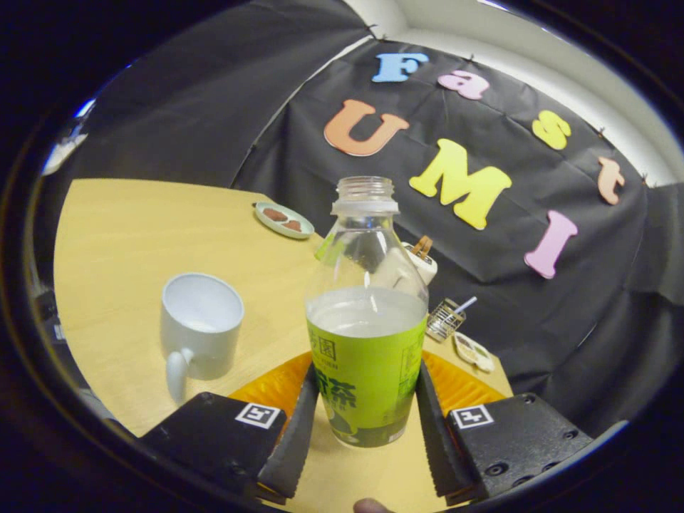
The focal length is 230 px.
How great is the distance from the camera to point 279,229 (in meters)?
0.67

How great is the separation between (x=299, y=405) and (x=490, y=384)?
1.894ft

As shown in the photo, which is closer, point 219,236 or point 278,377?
point 278,377

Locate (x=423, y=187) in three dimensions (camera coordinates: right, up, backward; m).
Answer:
(0.290, 0.290, -0.764)

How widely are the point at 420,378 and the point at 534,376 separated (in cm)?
102.0

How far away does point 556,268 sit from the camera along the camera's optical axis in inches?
22.77

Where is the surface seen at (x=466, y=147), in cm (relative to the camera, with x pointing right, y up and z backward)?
(46.5, 49.8, -69.8)

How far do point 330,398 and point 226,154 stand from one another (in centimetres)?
113.6

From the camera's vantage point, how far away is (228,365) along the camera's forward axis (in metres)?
0.20

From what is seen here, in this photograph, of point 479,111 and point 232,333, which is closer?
point 232,333

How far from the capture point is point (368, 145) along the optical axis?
80.6 centimetres

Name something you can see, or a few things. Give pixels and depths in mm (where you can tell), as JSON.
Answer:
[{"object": "small plate", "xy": [283, 218], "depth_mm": 740}, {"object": "bottle", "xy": [365, 335], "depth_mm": 93}, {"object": "pale wooden table", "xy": [121, 235]}, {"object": "white mug", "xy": [200, 324]}, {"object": "orange coaster", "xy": [457, 385], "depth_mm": 87}]

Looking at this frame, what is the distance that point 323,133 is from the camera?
2.802 feet

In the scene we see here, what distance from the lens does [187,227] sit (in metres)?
0.44

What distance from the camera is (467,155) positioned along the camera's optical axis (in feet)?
2.29

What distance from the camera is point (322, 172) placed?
33.67 inches

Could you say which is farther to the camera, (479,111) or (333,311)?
(479,111)

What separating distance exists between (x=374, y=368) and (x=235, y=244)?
48.9 centimetres
